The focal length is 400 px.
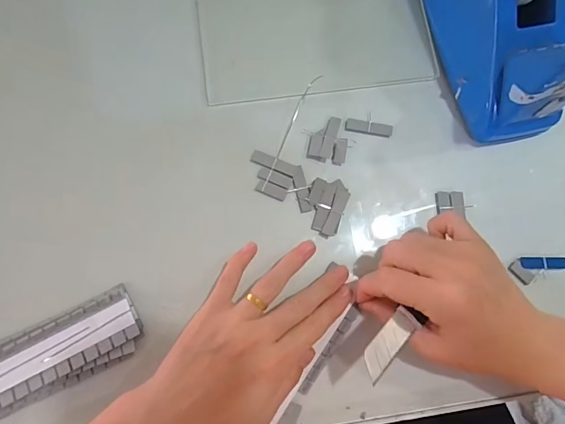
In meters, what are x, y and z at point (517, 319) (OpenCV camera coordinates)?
(0.150, 0.069, 0.255)

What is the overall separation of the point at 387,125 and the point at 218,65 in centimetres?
15.4

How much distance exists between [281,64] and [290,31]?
35 millimetres

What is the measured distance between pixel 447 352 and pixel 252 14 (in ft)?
1.040

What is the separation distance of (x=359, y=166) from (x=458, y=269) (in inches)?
4.63

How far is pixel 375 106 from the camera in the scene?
342 millimetres

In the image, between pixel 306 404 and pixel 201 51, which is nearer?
pixel 306 404

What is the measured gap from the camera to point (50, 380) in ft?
0.935

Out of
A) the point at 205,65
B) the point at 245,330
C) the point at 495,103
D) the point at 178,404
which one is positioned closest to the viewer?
the point at 178,404

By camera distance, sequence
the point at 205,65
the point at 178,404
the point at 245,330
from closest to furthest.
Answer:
the point at 178,404
the point at 245,330
the point at 205,65

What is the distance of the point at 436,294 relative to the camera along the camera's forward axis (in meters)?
0.249

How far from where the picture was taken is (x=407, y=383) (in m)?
0.309

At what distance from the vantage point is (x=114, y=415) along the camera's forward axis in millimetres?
241

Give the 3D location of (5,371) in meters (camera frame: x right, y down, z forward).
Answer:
(-0.198, 0.114, 0.286)

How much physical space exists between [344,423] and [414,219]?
166mm

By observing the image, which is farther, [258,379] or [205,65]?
[205,65]

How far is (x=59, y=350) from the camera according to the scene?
289 mm

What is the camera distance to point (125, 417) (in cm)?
24.0

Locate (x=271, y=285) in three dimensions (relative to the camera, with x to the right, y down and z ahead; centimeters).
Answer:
(-0.8, 5.3, 28.5)

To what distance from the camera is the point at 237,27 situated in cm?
35.4

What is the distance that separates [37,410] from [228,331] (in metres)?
0.157

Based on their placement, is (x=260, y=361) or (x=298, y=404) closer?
(x=260, y=361)

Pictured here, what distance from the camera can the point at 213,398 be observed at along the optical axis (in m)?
0.248
